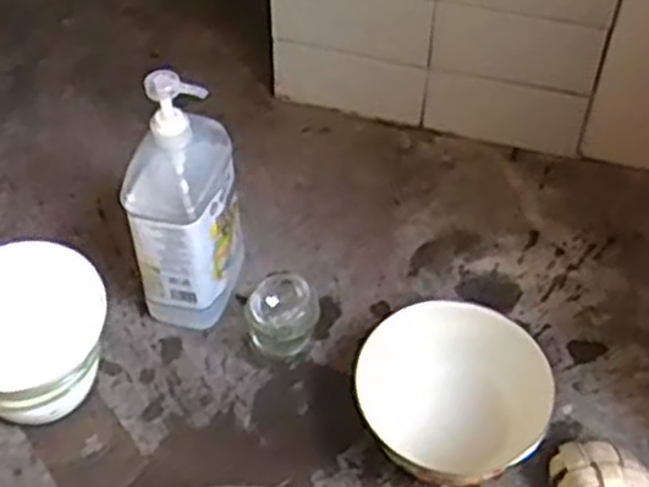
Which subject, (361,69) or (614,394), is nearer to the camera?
(614,394)

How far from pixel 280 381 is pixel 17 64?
0.64 meters

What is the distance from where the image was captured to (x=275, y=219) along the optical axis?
105.1 cm

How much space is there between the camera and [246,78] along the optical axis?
3.872 feet

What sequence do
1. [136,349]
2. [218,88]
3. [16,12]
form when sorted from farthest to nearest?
[16,12]
[218,88]
[136,349]

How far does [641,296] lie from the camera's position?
0.96 metres

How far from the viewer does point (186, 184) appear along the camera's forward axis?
0.83 metres

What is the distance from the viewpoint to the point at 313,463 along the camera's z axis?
2.772 ft

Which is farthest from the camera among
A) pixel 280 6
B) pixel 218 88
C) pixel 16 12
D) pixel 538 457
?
pixel 16 12

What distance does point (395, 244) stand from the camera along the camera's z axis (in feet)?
3.31

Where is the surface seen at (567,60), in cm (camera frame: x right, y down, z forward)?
(28.0, -21.0, 99.5)

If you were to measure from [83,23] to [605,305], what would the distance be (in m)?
0.84

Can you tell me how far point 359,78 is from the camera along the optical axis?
1.11m

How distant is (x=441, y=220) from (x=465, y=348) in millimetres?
220

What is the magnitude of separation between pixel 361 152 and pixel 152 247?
352 millimetres

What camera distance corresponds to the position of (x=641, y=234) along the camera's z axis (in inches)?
40.37

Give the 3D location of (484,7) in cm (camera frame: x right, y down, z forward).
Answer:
(18.0, -26.4, 97.4)

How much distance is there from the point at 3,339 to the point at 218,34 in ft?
1.95

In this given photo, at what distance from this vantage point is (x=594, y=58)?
0.98 metres

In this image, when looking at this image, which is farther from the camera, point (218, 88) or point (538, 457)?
point (218, 88)

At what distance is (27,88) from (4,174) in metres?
0.18

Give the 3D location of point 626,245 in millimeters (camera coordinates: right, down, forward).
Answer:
(354, 2, 1021)

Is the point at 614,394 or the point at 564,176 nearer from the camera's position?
the point at 614,394
